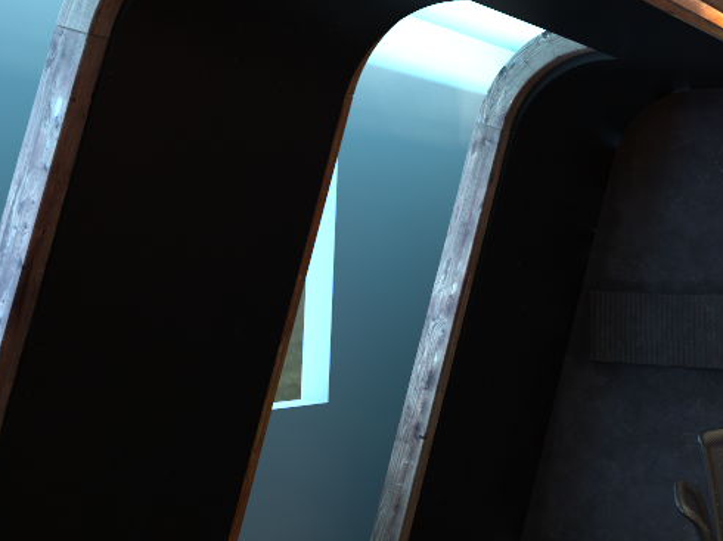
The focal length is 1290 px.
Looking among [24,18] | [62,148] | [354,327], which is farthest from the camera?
[354,327]

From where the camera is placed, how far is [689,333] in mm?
8504

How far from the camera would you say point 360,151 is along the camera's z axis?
8.35 metres

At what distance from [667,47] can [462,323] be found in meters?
2.01

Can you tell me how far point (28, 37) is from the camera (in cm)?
596

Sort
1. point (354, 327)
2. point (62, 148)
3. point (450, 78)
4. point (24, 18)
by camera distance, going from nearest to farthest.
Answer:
point (62, 148)
point (24, 18)
point (354, 327)
point (450, 78)

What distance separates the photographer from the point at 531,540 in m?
9.13

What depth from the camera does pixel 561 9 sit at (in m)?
5.81

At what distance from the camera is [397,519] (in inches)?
306

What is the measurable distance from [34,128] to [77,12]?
454 millimetres

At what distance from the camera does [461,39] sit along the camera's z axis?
9441mm

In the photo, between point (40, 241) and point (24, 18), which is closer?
point (40, 241)

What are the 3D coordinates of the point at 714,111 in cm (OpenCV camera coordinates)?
(231, -102, 841)

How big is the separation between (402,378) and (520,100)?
226 cm

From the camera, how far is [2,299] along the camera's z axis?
190 inches

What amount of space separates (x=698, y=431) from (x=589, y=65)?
256 centimetres

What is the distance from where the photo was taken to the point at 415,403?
7710 millimetres

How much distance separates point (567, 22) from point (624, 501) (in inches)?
149

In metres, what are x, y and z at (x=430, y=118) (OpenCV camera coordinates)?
(0.48, -1.05, 9.08)

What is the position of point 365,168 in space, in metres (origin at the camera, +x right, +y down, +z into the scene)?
(0.02, -0.65, 8.41)

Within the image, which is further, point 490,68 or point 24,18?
point 490,68

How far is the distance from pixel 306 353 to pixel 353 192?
1.02 m

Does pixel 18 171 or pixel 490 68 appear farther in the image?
pixel 490 68
